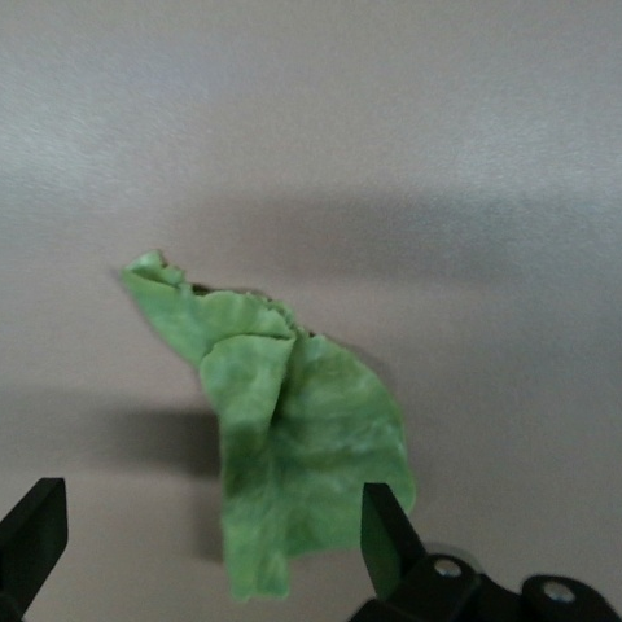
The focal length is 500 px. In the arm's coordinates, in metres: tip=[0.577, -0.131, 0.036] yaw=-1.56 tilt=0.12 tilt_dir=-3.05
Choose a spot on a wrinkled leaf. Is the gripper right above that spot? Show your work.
Wrinkled leaf: pixel (289, 434)
Where the gripper would land: (218, 466)
Gap right in the picture ≈ 0.028 m
Gap up in the picture ≈ 0.009 m
Picture right, in the arm's axes = (cos(yaw), sin(yaw)) = (cos(-1.56), sin(-1.56)) = (0.011, -1.000)
Picture up, in the arm's axes = (-sin(yaw), cos(yaw)) = (1.000, 0.011)
Move = gap right * picture right + gap up * picture up = 0.028 * (0.011, -1.000) + 0.009 * (1.000, 0.011) = (0.009, -0.028) m
New position = tip + move = (0.577, -0.131) + (0.009, -0.028) = (0.586, -0.159) m
Distance to move = sqrt(0.009^2 + (-0.028)^2) = 0.029 m
Lined up (within 0.02 m)? 0.029 >= 0.02, so no
